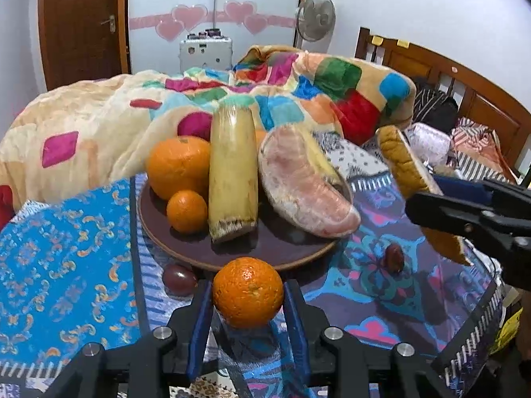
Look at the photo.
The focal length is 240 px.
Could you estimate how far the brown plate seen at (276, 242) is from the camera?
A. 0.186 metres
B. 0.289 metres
A. 0.186 metres

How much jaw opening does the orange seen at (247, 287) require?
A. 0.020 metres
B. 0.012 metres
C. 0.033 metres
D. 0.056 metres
C. 0.033 metres

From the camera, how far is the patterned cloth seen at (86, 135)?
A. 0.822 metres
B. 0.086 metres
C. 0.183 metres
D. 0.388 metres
D. 0.388 metres

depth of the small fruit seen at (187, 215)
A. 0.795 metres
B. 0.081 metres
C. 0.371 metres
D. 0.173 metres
D. 0.173 metres

